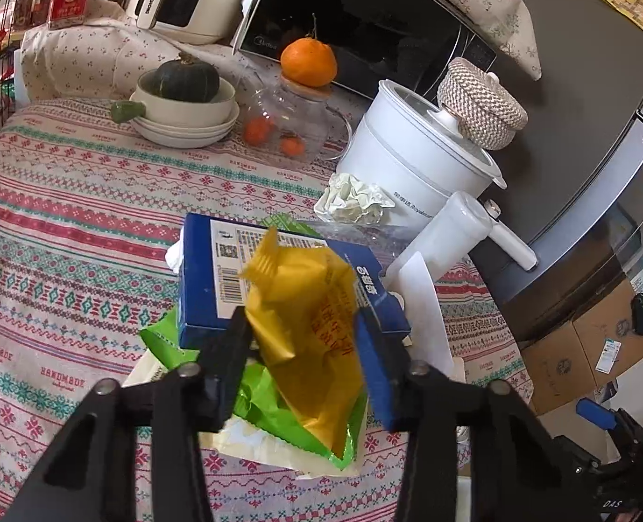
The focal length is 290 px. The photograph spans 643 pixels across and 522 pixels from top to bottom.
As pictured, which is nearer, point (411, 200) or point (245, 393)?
point (245, 393)

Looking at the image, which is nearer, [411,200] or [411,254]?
[411,254]

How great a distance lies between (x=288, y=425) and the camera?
12.8cm

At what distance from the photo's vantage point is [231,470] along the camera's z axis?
15.3 cm

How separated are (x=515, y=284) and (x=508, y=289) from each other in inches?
0.80

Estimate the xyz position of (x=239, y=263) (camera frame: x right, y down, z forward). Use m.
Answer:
(-0.044, 0.001, 0.151)

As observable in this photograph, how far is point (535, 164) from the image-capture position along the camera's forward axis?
456mm

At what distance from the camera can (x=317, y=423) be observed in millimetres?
107

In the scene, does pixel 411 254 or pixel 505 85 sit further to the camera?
pixel 505 85

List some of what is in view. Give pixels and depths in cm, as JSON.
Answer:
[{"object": "yellow wrapper", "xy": [310, 318], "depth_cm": 11.1}, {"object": "blue carton", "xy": [222, 276], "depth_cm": 13.8}, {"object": "green wrapper", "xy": [268, 407], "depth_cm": 12.8}]

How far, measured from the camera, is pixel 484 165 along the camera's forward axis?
0.29 metres

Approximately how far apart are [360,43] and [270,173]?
27.2 cm

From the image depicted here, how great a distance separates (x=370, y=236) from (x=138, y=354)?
0.949 ft

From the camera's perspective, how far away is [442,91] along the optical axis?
352mm

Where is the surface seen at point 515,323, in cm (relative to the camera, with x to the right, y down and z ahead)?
(53.2, 17.9, 64.4)

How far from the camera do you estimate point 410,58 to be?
391 millimetres

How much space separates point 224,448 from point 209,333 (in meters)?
0.07

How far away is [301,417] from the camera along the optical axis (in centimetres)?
10.8
